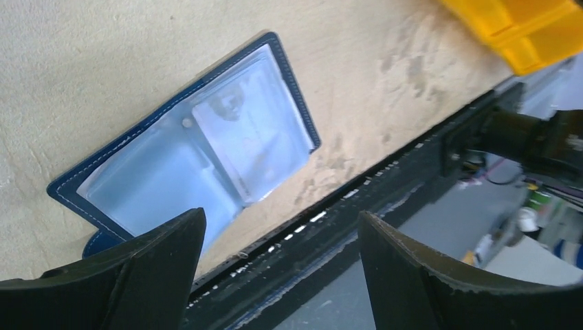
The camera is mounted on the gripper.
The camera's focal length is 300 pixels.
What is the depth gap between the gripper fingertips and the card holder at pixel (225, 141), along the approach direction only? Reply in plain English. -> Only counting the approach direction, the card holder is forward of the fingertip plane by 2.5 inches.
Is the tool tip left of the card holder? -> No
